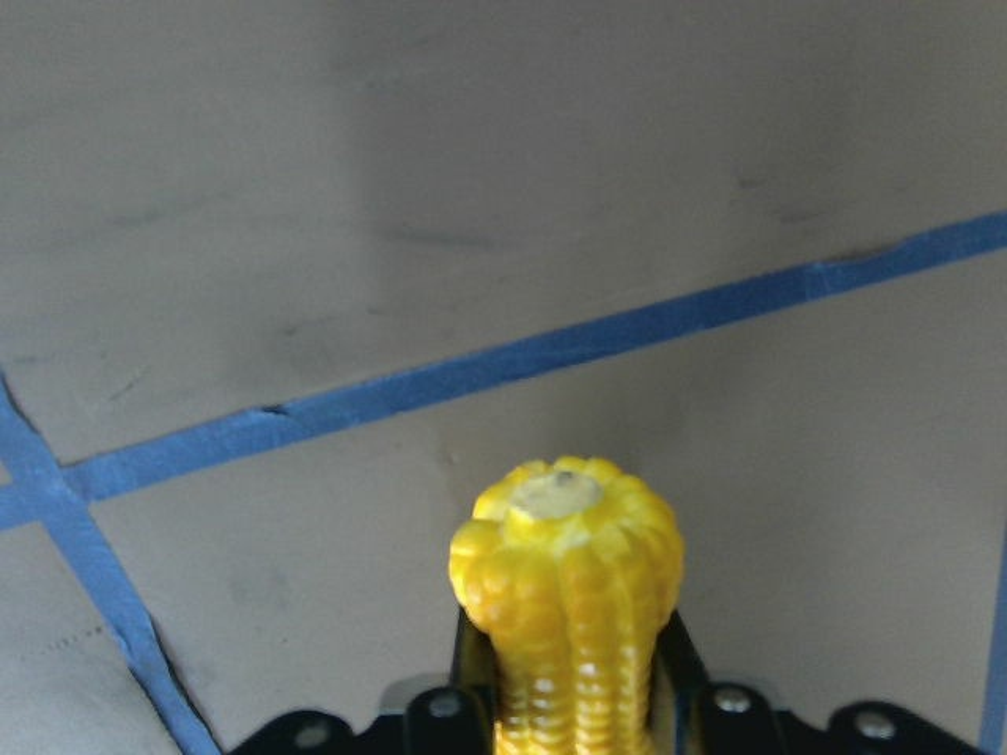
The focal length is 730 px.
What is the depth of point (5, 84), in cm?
12.3
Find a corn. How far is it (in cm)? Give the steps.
Pixel: (564, 565)
Endpoints: (461, 605), (674, 605)
Span in pixels = 674 - 461 = 213 px
Physical span ≈ 3.9 cm
Depth = focal length × physical span / span in pixels = 730 × 3.9 / 213 = 13.4 cm
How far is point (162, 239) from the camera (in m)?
0.138
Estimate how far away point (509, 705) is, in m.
0.132
